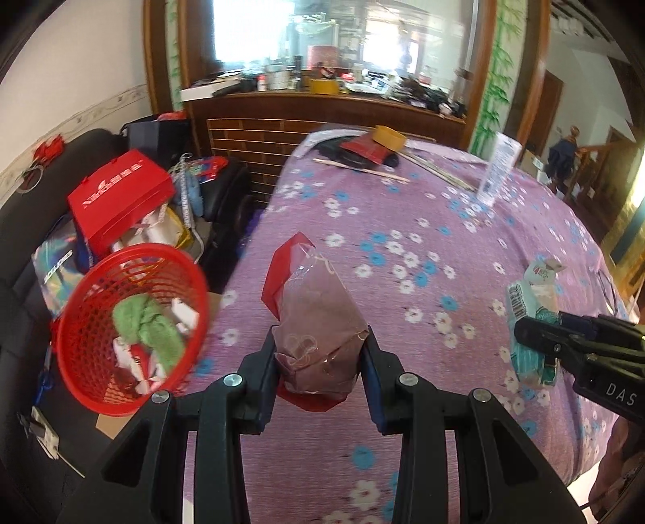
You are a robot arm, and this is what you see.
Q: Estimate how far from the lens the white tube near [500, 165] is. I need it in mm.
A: 372 mm.
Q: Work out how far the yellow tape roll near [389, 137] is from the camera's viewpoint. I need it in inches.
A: 17.8 in.
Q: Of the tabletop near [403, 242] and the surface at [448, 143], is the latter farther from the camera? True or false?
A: True.
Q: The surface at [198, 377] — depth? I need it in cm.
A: 19.0 cm.
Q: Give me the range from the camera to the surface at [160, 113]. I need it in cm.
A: 91.3 cm.
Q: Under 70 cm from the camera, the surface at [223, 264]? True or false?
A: False.
